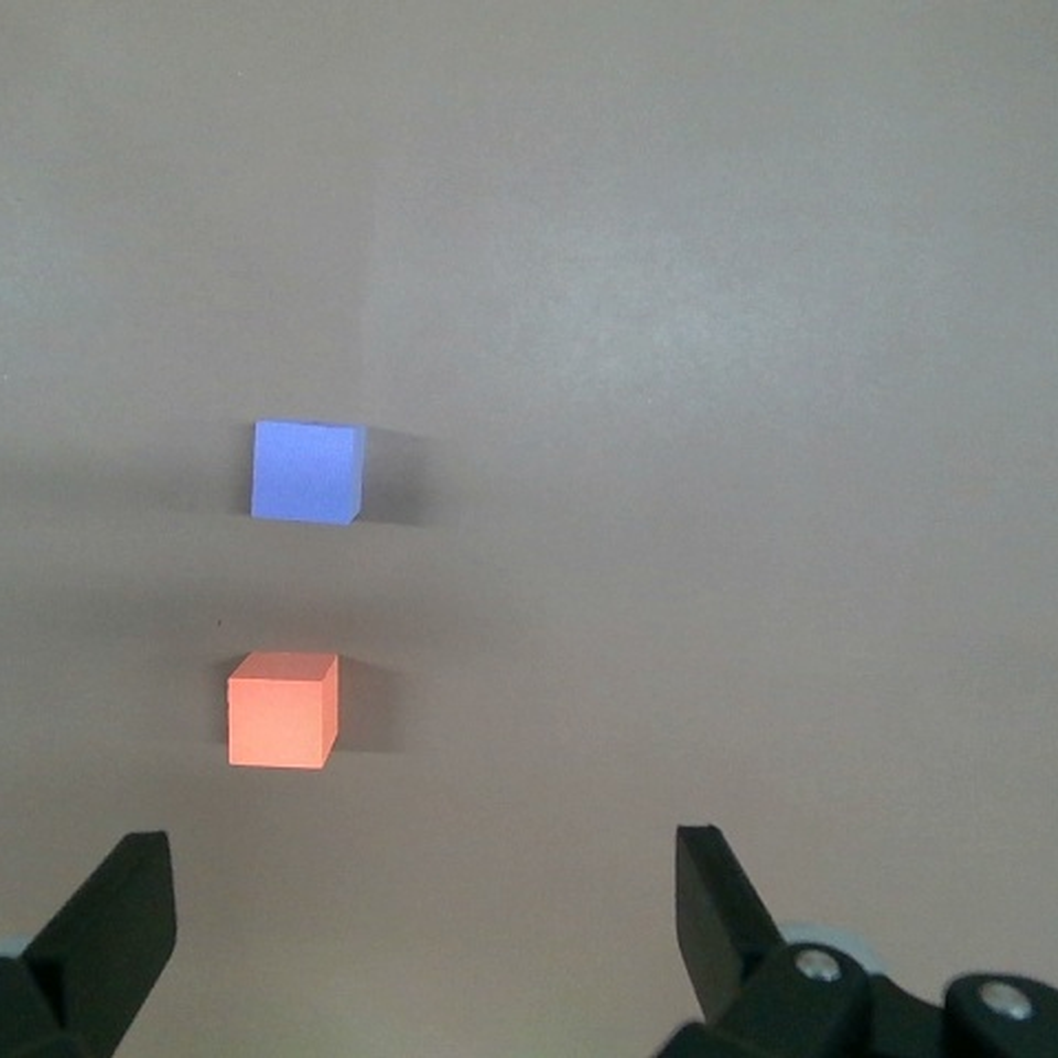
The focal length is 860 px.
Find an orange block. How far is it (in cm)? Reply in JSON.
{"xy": [283, 695], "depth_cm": 55.5}
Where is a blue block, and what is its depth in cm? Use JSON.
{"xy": [307, 479], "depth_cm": 52.7}
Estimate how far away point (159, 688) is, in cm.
61.5
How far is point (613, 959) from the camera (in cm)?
65.1
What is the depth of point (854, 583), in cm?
59.4
